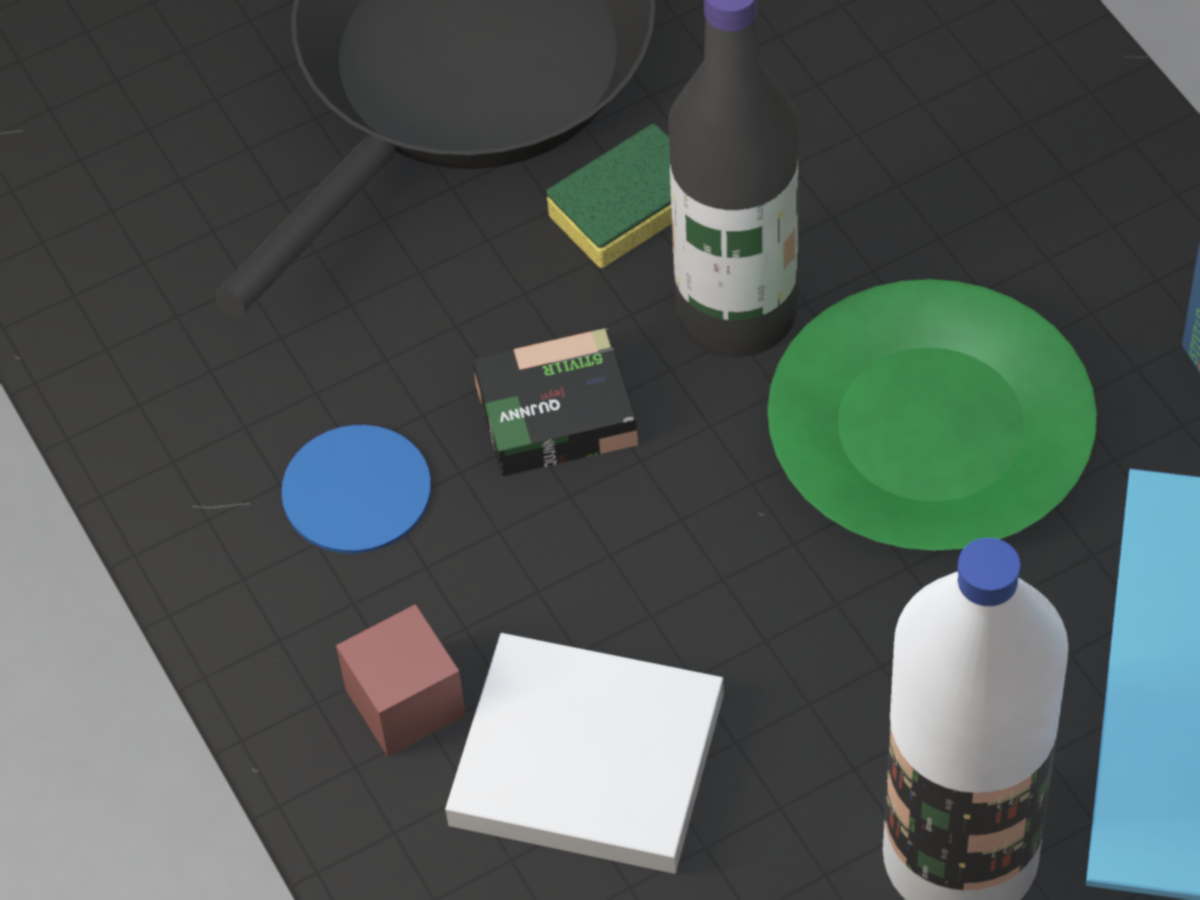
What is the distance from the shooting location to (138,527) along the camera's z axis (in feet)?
6.731

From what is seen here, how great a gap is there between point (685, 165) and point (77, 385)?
42.6 centimetres

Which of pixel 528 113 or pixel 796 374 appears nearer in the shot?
pixel 796 374

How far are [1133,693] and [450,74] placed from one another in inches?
26.71

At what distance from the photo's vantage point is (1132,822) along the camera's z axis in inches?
70.42

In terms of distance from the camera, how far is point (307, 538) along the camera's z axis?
2.039 m

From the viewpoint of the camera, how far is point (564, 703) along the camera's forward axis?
1.945 m

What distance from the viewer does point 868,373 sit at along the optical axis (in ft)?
6.843

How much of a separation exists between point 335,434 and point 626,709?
0.276 m

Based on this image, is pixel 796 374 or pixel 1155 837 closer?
pixel 1155 837

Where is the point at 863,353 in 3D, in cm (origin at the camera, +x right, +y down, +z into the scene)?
(16.4, -6.0, 209.0)

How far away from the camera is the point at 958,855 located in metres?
1.814

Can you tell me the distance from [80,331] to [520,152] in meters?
0.303

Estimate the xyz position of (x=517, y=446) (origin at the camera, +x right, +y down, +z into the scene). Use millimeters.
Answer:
(-50, -2, 2037)

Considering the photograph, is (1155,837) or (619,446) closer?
(1155,837)

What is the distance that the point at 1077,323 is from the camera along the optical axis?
2104 mm

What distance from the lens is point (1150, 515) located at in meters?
1.895
